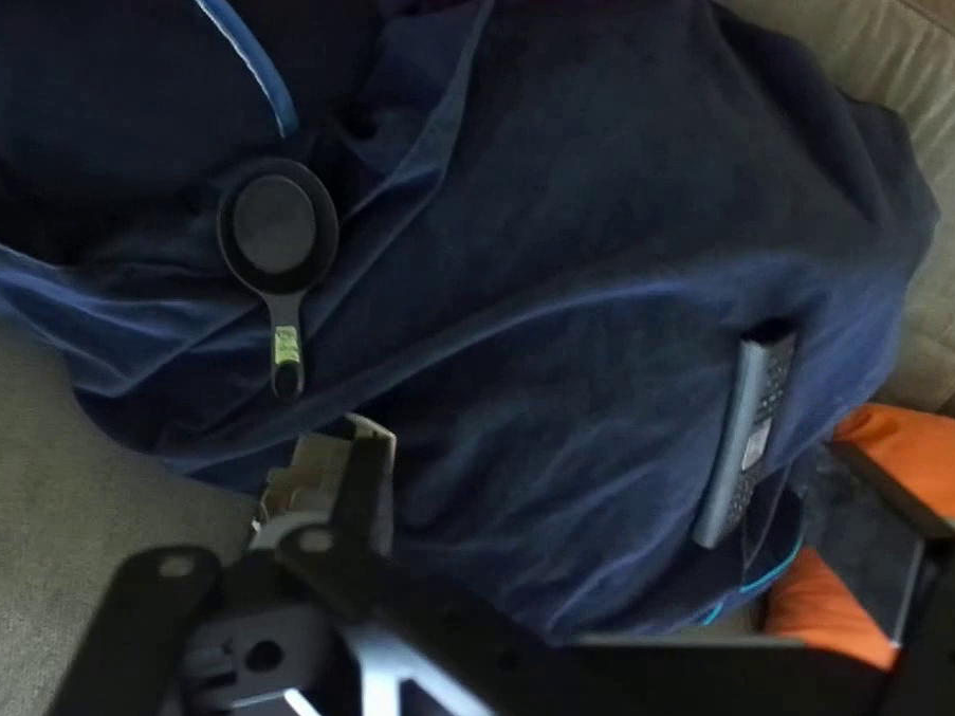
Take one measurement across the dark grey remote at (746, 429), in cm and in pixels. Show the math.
Real size ≈ 18.7 cm
Edge pixels: (718, 543), (774, 320)
Apparent size = √((774 − 718)² + (543 − 320)²) = 230 px
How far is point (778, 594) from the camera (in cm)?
81.2
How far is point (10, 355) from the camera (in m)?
0.591
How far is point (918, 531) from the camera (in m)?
0.125
